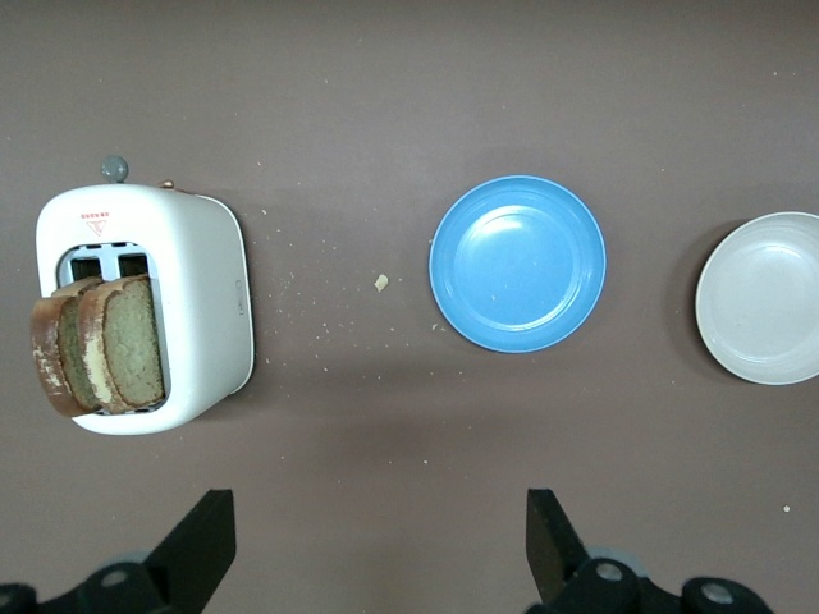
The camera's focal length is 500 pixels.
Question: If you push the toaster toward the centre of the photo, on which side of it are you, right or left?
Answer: left

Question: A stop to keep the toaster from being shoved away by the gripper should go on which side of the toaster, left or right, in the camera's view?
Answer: left

